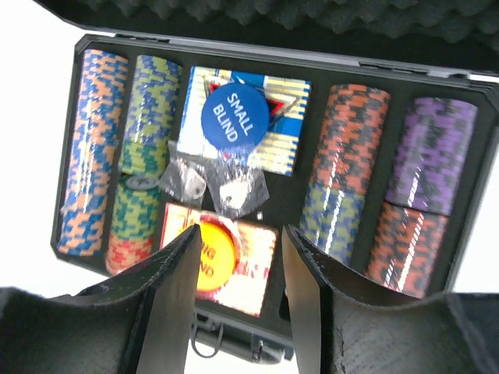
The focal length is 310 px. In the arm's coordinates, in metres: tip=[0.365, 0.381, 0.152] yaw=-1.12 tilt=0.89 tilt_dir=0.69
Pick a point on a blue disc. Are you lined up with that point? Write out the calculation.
Blue disc: at (236, 114)
Going straight down, the gripper lands at: (273, 215)
Error right in the image ≈ -0.021 m
Error up in the image ≈ 0.069 m
Image right, in the arm's axes = (cos(yaw), sin(yaw)) = (cos(-1.12), sin(-1.12)) = (0.436, -0.900)
Image up, in the arm's axes = (-sin(yaw), cos(yaw)) = (0.900, 0.436)
Move = error right * image right + error up * image up = -0.021 * (0.436, -0.900) + 0.069 * (0.900, 0.436) = (0.053, 0.049) m
New position = tip + move = (0.365, 0.381) + (0.053, 0.049) = (0.418, 0.430) m
Length of the move = sqrt(0.053^2 + 0.049^2) = 0.072 m
Lined up (within 0.02 m)? 0.072 >= 0.02, so no
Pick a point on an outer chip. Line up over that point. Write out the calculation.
Outer chip: at (409, 234)
Going straight down, the gripper lands at: (273, 215)
Error right in the image ≈ 0.090 m
Error up in the image ≈ -0.008 m
Image right, in the arm's axes = (cos(yaw), sin(yaw)) = (cos(-1.12), sin(-1.12)) = (0.436, -0.900)
Image up, in the arm's axes = (-sin(yaw), cos(yaw)) = (0.900, 0.436)
Move = error right * image right + error up * image up = 0.090 * (0.436, -0.900) + (-0.008) * (0.900, 0.436) = (0.032, -0.084) m
New position = tip + move = (0.365, 0.381) + (0.032, -0.084) = (0.397, 0.297) m
Length of the move = sqrt(0.032^2 + (-0.084)^2) = 0.090 m
Lined up already (within 0.02 m)? 0.090 >= 0.02, so no
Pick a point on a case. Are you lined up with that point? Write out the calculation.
Case: at (409, 48)
Going straight down, the gripper lands at: (273, 215)
Error right in the image ≈ 0.089 m
Error up in the image ≈ 0.107 m
Image right, in the arm's axes = (cos(yaw), sin(yaw)) = (cos(-1.12), sin(-1.12)) = (0.436, -0.900)
Image up, in the arm's axes = (-sin(yaw), cos(yaw)) = (0.900, 0.436)
Move = error right * image right + error up * image up = 0.089 * (0.436, -0.900) + 0.107 * (0.900, 0.436) = (0.135, -0.033) m
New position = tip + move = (0.365, 0.381) + (0.135, -0.033) = (0.500, 0.348) m
Length of the move = sqrt(0.135^2 + (-0.033)^2) = 0.139 m
Lined up (within 0.02 m)? 0.139 >= 0.02, so no
